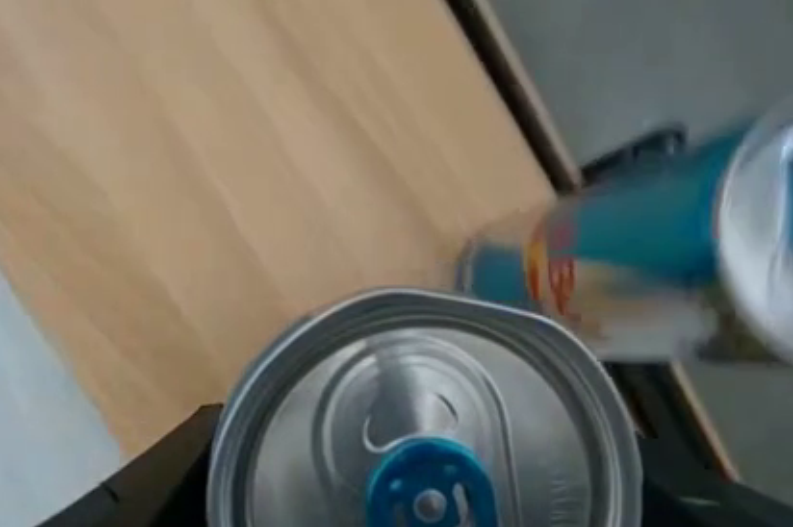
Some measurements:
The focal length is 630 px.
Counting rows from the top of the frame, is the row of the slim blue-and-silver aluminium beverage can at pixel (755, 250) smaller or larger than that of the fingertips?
The row number is smaller for the slim blue-and-silver aluminium beverage can at pixel (755, 250).
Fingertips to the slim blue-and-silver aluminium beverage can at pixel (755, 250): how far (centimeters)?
The Euclidean distance from the gripper fingertips to the slim blue-and-silver aluminium beverage can at pixel (755, 250) is 8 centimetres.
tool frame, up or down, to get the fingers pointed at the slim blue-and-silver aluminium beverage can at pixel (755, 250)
To aim directly at the slim blue-and-silver aluminium beverage can at pixel (755, 250), the end effector must shift, in its own frame, up.
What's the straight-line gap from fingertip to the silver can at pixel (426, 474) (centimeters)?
The separation between the fingertips and the silver can at pixel (426, 474) measures 4 centimetres.
